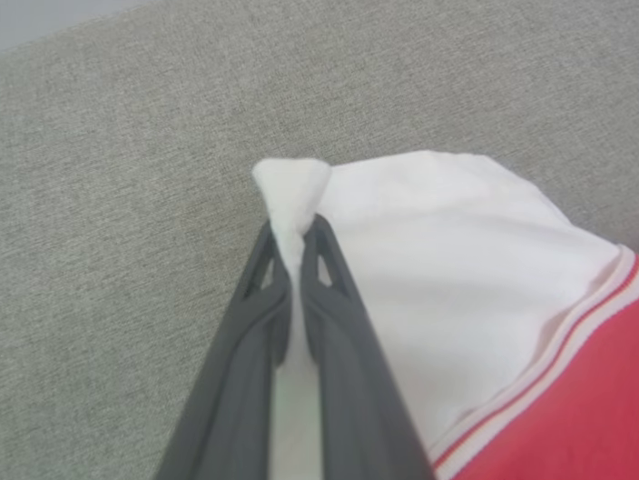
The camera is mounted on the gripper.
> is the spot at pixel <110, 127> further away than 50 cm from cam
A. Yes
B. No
B
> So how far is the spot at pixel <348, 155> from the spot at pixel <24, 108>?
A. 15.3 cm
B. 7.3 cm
A
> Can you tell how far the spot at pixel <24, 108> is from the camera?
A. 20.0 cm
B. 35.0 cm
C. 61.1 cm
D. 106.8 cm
A
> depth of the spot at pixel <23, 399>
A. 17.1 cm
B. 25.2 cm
A
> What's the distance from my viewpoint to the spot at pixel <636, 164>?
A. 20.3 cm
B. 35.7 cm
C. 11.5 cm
A
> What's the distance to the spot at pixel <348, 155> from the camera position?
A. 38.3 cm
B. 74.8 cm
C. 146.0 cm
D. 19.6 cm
D
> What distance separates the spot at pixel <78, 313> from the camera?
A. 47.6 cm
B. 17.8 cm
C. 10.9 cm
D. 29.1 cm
B
